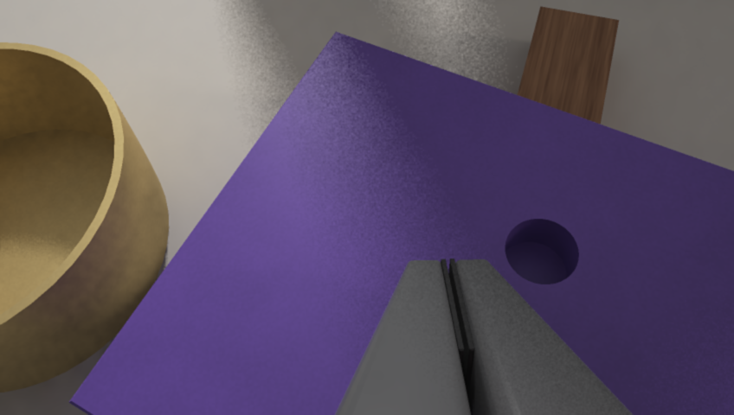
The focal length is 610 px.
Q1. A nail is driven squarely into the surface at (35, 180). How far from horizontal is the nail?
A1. 90°

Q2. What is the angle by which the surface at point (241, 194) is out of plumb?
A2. 90°

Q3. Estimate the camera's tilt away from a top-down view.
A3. 29°

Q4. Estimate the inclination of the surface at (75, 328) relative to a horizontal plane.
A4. 86°

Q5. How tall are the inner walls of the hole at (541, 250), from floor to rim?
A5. 11 mm

